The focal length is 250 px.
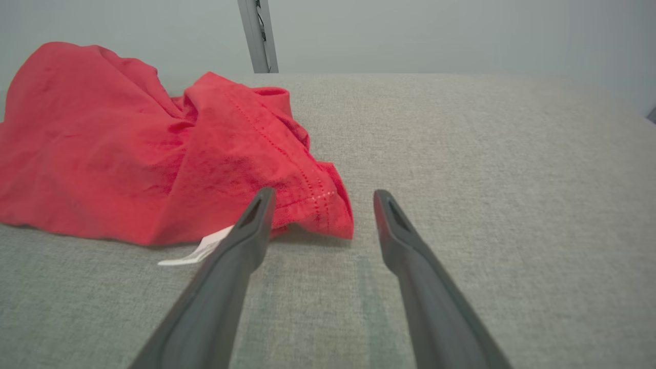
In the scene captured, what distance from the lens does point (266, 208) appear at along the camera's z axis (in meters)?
0.094

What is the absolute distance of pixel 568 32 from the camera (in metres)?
0.499

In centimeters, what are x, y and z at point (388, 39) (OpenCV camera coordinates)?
(14.1, -32.1, 55.9)

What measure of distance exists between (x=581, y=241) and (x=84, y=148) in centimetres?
32.1

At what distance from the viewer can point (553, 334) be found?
0.109 m

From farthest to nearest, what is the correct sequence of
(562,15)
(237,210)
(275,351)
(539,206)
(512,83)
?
(562,15), (512,83), (539,206), (237,210), (275,351)

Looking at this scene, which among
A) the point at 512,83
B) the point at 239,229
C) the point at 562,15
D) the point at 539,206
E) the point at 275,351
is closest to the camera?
the point at 239,229

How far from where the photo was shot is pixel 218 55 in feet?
2.012

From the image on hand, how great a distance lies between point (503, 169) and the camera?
0.184 m

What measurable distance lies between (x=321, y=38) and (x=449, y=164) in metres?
0.509

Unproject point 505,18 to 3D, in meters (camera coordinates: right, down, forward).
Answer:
(0.375, -0.341, 0.503)

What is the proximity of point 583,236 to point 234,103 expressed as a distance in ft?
0.718

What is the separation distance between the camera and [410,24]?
0.536 m

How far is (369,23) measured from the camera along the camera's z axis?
0.544 metres

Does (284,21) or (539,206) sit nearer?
(539,206)

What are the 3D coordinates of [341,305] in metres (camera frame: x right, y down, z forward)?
(0.008, 0.061, 0.123)

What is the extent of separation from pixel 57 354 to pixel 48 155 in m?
0.128

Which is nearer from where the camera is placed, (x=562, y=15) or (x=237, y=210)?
(x=237, y=210)

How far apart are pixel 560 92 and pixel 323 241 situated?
344 mm

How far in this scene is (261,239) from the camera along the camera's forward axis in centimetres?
8.5

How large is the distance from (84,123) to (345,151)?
7.58 inches

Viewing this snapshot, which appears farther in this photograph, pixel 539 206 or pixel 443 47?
pixel 443 47

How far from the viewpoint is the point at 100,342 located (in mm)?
114
